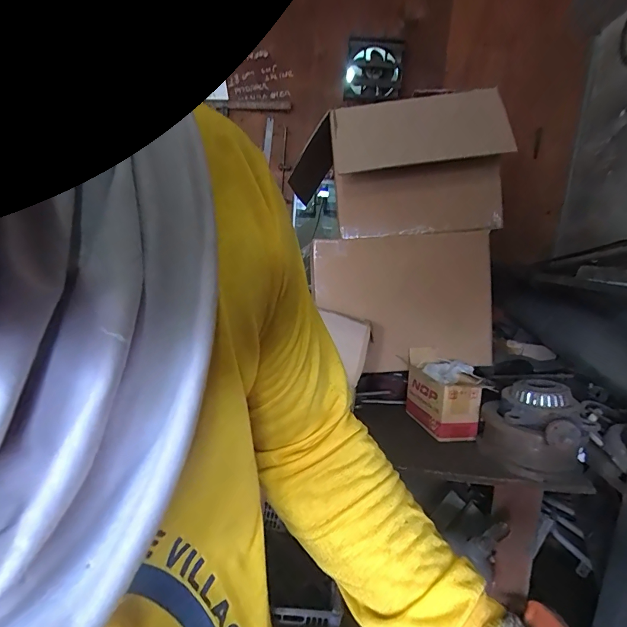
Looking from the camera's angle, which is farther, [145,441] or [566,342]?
[566,342]

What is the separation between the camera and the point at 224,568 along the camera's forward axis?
0.242 meters

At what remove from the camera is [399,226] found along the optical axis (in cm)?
127.5

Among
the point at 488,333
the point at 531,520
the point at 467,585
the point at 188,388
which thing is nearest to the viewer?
the point at 188,388

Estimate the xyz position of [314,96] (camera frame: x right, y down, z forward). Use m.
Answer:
(0.004, -0.911, 1.703)

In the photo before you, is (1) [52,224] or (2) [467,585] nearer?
(1) [52,224]

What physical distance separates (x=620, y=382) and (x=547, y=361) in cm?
34.4

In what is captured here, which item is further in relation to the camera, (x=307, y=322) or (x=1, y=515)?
(x=307, y=322)

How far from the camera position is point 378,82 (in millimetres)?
1643

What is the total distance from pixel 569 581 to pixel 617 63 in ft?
5.577

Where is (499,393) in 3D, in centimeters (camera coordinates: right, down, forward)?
(47.0, 20.3, 102.4)

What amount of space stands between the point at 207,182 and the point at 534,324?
1485 millimetres

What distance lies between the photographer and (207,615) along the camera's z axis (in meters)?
0.220

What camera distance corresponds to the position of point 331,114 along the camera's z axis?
1.219 meters

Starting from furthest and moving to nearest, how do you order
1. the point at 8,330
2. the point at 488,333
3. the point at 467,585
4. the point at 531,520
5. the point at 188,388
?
the point at 488,333 > the point at 531,520 > the point at 467,585 > the point at 188,388 > the point at 8,330

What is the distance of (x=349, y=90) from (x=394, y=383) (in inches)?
47.64

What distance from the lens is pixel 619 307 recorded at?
1007 mm

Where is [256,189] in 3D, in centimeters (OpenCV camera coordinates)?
(-3.3, -7.3, 23.9)

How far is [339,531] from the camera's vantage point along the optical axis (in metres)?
0.302

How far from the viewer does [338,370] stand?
0.350 meters

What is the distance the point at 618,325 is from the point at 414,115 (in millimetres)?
788

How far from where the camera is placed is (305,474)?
0.322 meters

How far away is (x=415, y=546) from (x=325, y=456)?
89 mm
